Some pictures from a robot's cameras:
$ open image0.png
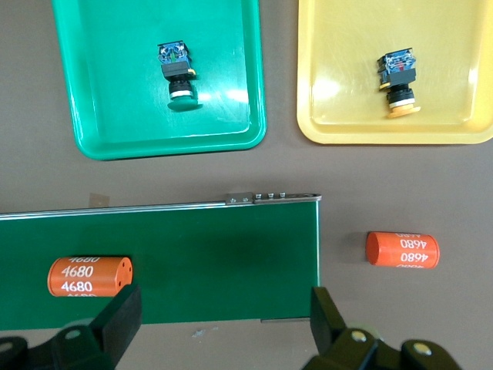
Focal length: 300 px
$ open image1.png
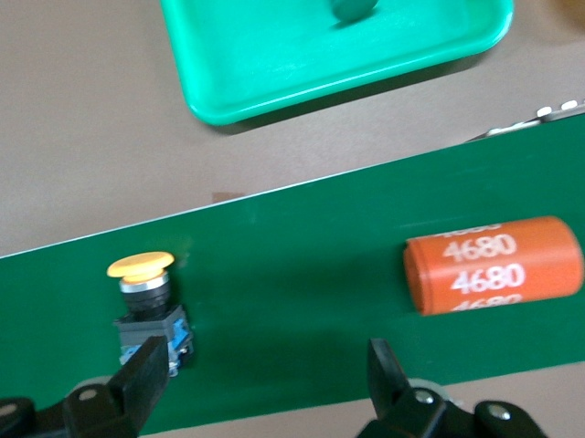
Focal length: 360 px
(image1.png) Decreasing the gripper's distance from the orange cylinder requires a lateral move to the right.
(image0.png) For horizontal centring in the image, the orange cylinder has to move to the right.
